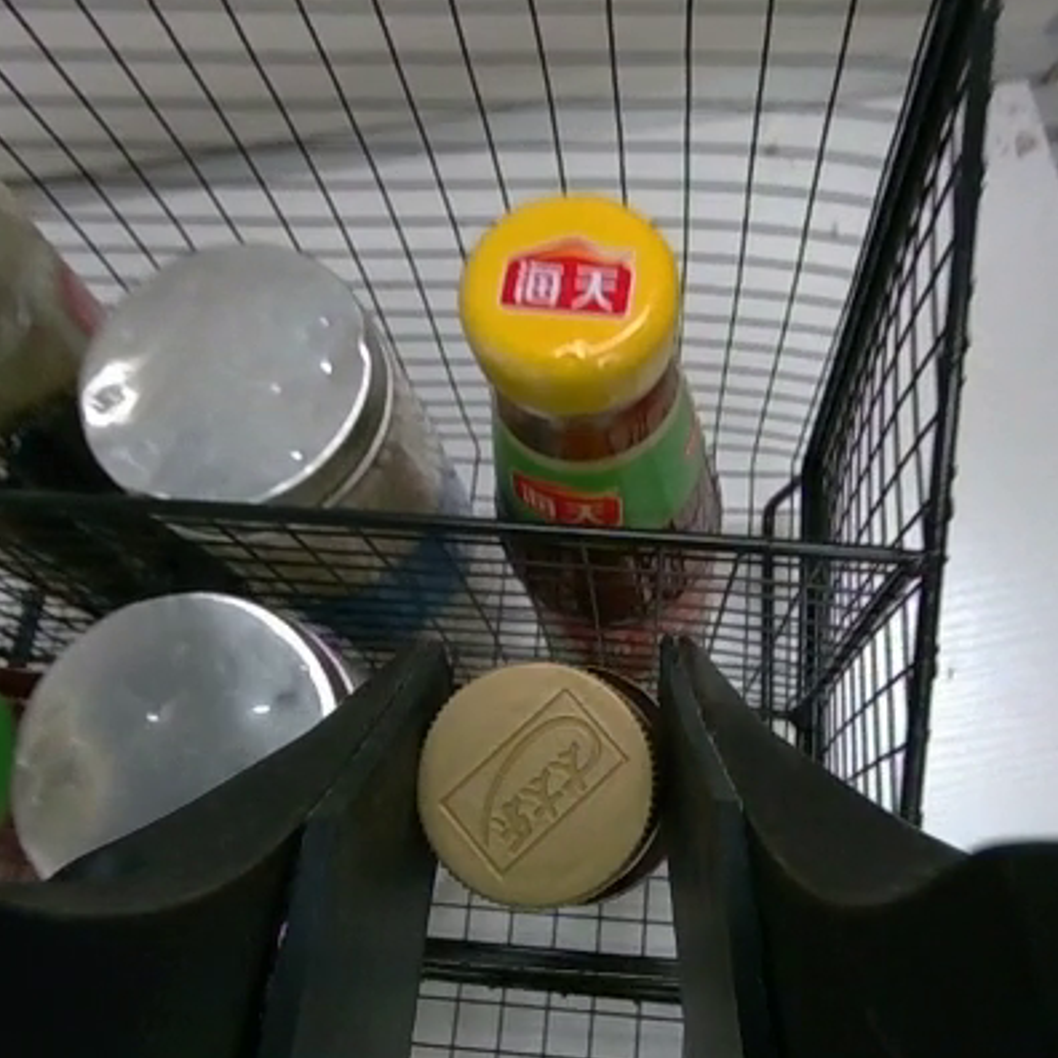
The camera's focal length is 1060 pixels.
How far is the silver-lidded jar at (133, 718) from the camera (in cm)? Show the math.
Actual size ~ 5.3 cm
Edges: (13, 790), (293, 623)
Size in pixels = sqrt((293 - 13)**2 + (790 - 623)**2) = 326 px
Distance from the camera = focal length * actual size / size in pixels = 1060 * 5.3 / 326 = 17.2 cm
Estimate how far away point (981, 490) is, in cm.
38.1
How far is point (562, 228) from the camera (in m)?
0.156
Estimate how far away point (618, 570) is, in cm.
21.2
